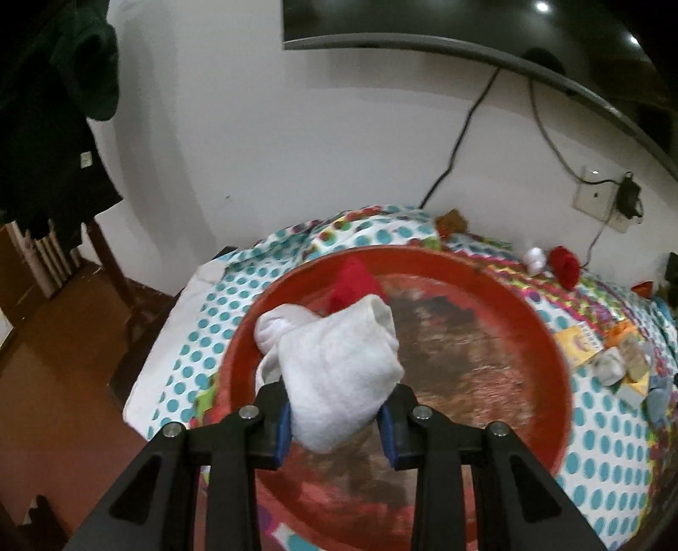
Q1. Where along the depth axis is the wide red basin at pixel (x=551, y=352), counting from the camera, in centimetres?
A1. approximately 19.6 cm

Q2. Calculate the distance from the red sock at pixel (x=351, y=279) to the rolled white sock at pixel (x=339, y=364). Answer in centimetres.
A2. approximately 17.1 cm

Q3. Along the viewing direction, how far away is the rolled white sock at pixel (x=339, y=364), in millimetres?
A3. approximately 89 mm

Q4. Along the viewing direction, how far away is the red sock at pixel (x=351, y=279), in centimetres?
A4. approximately 25.4 cm

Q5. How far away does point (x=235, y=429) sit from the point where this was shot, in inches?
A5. approximately 2.6 in

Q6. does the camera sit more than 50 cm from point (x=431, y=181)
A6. no

